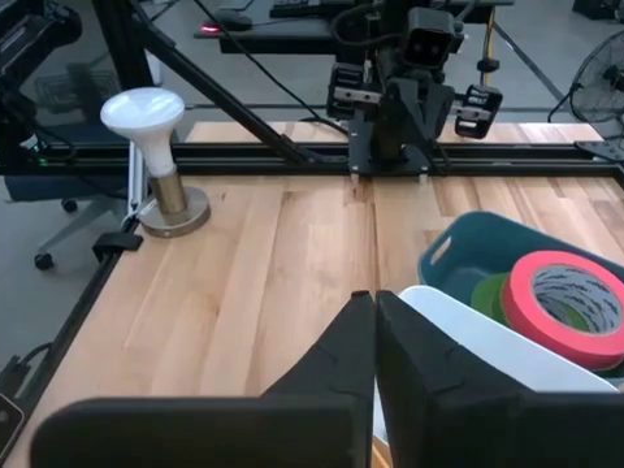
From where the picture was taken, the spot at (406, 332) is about 78 mm away.
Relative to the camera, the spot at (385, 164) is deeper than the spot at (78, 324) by 176 mm.
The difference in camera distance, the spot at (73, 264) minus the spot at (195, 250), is 1188 mm.
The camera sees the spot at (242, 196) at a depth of 645 mm.
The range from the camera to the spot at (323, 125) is 796 mm.
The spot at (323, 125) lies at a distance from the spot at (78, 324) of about 522 mm.
